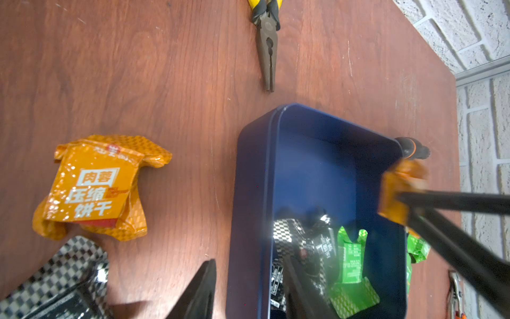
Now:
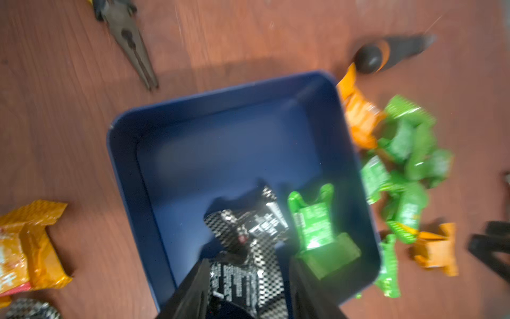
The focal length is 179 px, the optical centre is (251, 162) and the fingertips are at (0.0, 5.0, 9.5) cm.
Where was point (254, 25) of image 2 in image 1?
[339, 86]
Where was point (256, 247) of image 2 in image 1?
[322, 264]
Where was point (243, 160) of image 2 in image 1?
[311, 183]
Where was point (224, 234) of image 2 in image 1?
[282, 243]
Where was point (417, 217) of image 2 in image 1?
[409, 283]
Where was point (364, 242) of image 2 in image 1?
[382, 290]
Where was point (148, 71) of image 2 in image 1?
[272, 77]
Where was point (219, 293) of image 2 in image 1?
[274, 301]
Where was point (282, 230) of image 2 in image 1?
[332, 256]
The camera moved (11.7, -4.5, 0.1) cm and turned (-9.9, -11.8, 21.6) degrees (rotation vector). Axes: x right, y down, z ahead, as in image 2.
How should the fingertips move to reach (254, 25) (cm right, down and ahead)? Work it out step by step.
In image 1: (339, 86)
Lens distortion: small
Corrected for the turn = (339, 86) rotated by (9.9, 11.8, -21.6) degrees = (353, -10)
Shift in x = 353 - 254 = 99 px
Pixels from centre = 353 - 251 = 102 px
Depth = (focal length * move right - pixels from centre * move ahead) / shift = (179 * 11.7 - 102 * 0.1) / 99 = (2094.3 - 10.2) / 99 = 2084.1 / 99 = 21.1 cm
Right of the camera ≈ 0.3 cm
Down from the camera ≈ -15.3 cm
Offset = (right, down, depth) - fingertips = (0.3, -15.3, 21.1) - (0.0, 5.0, 9.5) = (0.3, -20.3, 11.6) cm
Between the fingers? no
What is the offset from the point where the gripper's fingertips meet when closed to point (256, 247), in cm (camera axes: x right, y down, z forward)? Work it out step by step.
In image 1: (322, 264)
Lens distortion: small
Corrected for the turn = (322, 264) rotated by (9.9, 11.8, -21.6) degrees = (392, 196)
Shift in x = 392 - 256 = 136 px
Pixels from centre = 392 - 251 = 141 px
Depth = (focal length * move right - pixels from centre * move ahead) / shift = (179 * 11.7 - 141 * 0.1) / 136 = (2094.3 - 14.1) / 136 = 2080.2 / 136 = 15.3 cm
Right of the camera ≈ 0.4 cm
Down from the camera ≈ 6.8 cm
Offset = (right, down, depth) - fingertips = (0.4, 6.8, 15.3) - (0.0, 5.0, 9.5) = (0.4, 1.8, 5.8) cm
Between the fingers? no
